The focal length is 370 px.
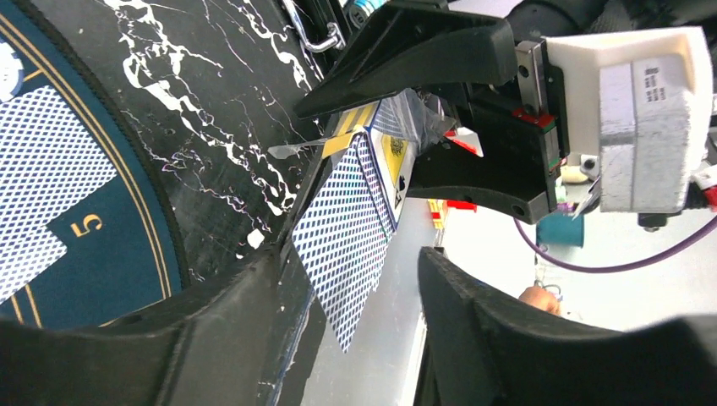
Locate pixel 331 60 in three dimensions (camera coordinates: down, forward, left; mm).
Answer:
(-189, 472, 26)

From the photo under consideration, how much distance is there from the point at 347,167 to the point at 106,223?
0.601 ft

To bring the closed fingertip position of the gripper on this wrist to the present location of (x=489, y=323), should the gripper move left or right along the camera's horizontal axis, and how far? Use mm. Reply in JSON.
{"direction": "right", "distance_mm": 29}

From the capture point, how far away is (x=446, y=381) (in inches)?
3.88

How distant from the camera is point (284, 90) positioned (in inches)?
15.89

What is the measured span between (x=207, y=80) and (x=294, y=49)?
140mm

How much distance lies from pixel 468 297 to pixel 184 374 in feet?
0.21

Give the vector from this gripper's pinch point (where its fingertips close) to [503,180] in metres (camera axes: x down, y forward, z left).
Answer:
(-0.032, 0.054, -0.087)

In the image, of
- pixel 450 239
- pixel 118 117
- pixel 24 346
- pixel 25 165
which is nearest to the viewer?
pixel 24 346

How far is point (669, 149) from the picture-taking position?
0.357 feet

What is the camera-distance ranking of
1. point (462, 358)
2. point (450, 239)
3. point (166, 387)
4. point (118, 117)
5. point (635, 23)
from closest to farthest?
point (166, 387) < point (462, 358) < point (635, 23) < point (118, 117) < point (450, 239)

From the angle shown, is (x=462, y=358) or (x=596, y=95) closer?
(x=462, y=358)

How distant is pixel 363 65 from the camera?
0.19 metres

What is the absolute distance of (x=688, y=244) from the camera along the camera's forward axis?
36.2cm

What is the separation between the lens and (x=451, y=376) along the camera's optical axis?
93mm

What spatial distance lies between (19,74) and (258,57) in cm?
20.7

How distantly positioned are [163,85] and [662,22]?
0.31 m

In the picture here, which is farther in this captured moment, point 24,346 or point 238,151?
point 238,151

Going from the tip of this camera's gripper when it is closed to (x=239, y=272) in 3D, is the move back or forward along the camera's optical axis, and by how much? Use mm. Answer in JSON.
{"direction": "back", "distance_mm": 42}

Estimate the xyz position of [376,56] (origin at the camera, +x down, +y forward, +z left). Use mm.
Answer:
(-79, 192, -13)

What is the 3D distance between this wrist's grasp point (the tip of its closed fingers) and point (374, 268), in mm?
34

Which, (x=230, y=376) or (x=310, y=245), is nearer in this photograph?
(x=230, y=376)

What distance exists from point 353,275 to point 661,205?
115 mm

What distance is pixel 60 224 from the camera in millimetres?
215

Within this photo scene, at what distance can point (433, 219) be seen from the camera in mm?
912

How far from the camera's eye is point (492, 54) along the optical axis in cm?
13.7

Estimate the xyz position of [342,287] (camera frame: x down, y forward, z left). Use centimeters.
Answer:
(3.4, 15.4, 0.4)
